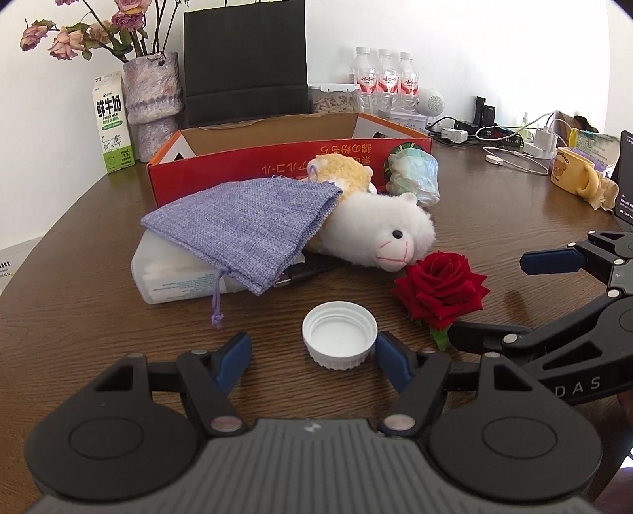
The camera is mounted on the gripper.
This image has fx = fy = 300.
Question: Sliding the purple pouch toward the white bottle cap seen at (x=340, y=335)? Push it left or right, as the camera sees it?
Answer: right

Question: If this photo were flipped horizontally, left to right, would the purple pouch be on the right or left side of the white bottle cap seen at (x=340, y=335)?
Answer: right

